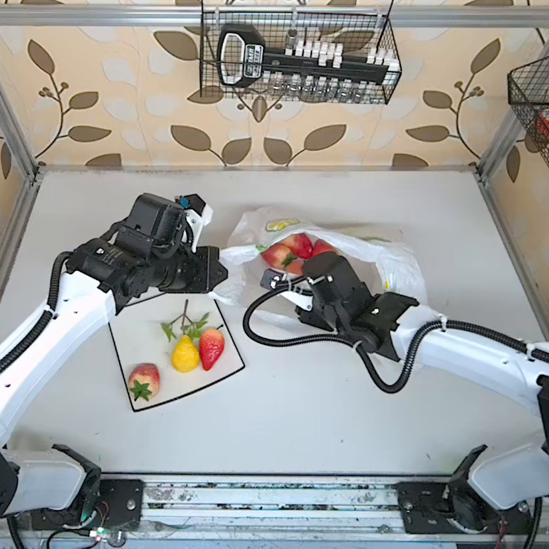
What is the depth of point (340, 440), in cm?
82.1
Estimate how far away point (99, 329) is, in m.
0.53
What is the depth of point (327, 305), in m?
0.68
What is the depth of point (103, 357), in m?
0.91
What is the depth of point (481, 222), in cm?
113.4
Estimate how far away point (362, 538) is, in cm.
72.5
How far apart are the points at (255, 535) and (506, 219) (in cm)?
92.7
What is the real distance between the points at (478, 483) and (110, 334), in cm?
64.6
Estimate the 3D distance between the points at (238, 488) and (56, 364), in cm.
45.7
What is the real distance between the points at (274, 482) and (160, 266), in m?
0.43
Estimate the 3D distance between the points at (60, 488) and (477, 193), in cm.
109.3
